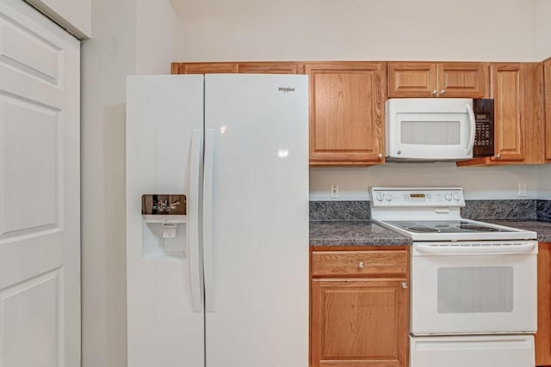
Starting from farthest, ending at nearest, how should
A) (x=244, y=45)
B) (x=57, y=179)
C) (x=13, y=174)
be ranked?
(x=244, y=45), (x=57, y=179), (x=13, y=174)

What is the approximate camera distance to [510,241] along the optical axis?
1.78 meters

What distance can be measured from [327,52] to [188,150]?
1521 mm

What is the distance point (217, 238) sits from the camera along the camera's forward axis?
61.1 inches

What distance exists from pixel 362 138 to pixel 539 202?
1578mm

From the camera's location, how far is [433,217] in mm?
2416

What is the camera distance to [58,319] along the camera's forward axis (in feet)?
5.03

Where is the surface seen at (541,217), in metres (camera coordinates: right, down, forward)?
(2.06, 0.26, 2.45)

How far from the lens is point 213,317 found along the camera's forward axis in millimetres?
1562

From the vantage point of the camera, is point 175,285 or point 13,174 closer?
point 13,174

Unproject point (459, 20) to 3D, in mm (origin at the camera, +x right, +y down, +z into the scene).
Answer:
(1443, -1284, 2492)

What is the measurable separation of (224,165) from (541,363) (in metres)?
2.13

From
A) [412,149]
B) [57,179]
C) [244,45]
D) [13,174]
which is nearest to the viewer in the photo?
[13,174]

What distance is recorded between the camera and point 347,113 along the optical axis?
213 centimetres

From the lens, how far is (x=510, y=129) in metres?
2.18

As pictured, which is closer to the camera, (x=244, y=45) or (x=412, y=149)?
(x=412, y=149)

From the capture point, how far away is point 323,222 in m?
2.42

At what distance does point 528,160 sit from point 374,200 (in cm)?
107

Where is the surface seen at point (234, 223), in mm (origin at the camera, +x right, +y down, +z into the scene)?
(-200, 198, 1555)

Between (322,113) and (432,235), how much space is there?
101cm

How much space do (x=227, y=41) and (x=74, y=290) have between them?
1983 mm

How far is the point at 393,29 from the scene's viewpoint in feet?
8.18

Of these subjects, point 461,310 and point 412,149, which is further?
point 412,149
